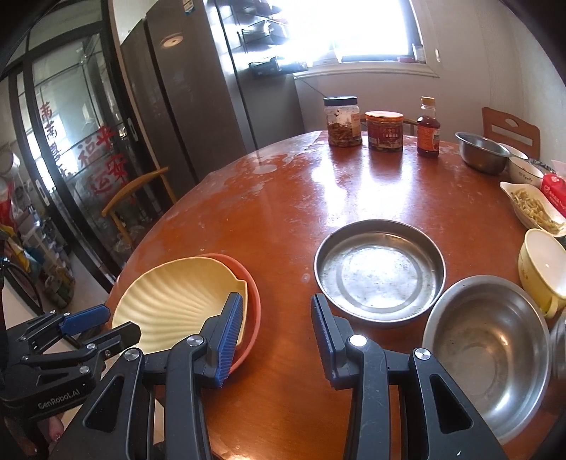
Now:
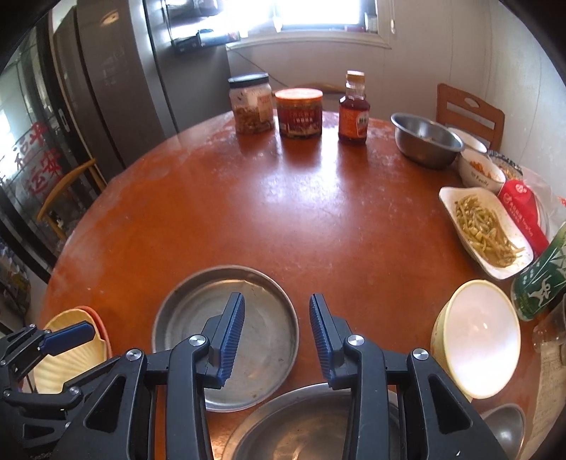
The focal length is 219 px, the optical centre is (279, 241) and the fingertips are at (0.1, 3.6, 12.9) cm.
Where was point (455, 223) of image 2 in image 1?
[513, 205]
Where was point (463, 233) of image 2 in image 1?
[521, 212]
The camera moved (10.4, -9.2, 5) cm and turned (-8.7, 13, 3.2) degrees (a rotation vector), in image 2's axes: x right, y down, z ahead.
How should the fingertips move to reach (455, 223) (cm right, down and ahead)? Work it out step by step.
Match in image 1: (513, 205)
Lens distortion: too large to triangulate
Estimated depth ≈ 21.0 cm
Right of the camera ≈ 22.4 cm
Down from the camera ≈ -2.4 cm
Offset = (right, down, depth) - fingertips = (22.4, -2.4, 21.0) - (0.1, 3.6, 12.9) = (22.3, -6.0, 8.1) cm
If I closed now, would that point be between the fingertips? no
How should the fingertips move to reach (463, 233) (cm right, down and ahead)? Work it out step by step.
Match in image 1: (521, 212)
Lens distortion: too large to triangulate
Estimated depth ≈ 20.0 cm
Right of the camera ≈ 23.1 cm
Down from the camera ≈ -1.0 cm
Offset = (right, down, depth) - fingertips = (23.1, -1.0, 20.0) - (0.1, 3.6, 12.9) = (23.0, -4.6, 7.1) cm
If I closed now, would that point be between the fingertips? no
